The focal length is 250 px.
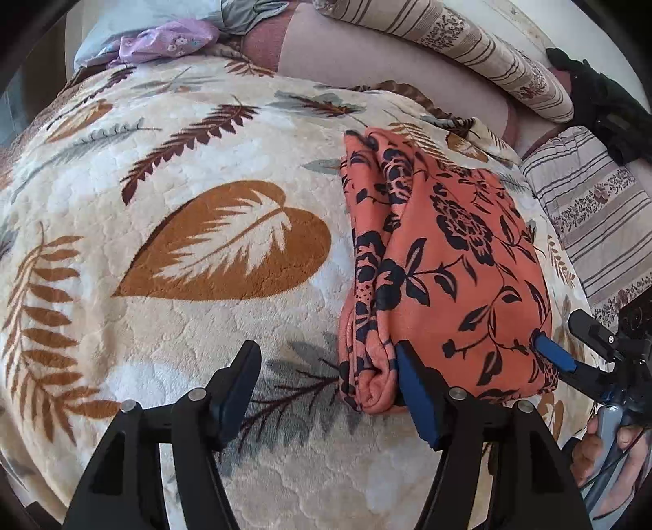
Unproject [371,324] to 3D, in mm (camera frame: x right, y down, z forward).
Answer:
(23, 22, 122)

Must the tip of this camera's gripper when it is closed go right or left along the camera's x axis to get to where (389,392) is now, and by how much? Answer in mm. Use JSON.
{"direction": "right", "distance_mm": 30}

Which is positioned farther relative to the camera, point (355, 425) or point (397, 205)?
point (397, 205)

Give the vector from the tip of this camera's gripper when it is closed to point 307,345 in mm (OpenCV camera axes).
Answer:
(-10, 4, 14)

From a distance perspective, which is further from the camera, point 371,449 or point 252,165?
point 252,165

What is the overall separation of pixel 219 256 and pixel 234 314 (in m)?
0.044

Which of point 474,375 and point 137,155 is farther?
point 137,155

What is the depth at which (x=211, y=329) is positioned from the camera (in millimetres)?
133

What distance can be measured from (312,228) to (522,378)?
0.650 feet

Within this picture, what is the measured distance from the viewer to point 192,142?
0.209 meters

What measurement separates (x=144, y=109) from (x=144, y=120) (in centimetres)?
4.2

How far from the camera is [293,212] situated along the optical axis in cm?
19.7

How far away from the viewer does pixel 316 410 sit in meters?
0.126

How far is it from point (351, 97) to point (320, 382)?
46.8 centimetres

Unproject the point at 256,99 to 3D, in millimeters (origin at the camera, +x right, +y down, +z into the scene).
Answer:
(-100, -265, 286)

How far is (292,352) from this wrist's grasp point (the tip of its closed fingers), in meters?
0.022

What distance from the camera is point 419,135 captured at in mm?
364

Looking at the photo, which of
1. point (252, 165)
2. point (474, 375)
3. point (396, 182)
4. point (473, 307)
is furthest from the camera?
point (252, 165)

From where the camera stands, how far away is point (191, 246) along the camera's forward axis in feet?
0.514

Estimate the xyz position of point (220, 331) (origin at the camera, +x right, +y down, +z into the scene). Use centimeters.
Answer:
(-6.0, 3.0, 13.4)

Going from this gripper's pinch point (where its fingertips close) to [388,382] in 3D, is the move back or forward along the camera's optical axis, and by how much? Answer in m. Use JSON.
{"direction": "back", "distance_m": 0.025}

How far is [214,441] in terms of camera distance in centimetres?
6.1

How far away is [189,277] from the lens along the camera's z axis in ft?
0.476

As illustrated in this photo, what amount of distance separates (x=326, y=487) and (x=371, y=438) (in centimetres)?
4.0

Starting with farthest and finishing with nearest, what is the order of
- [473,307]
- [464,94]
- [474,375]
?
[464,94], [473,307], [474,375]

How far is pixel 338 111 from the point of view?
0.323 m

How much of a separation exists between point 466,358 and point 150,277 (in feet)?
0.662
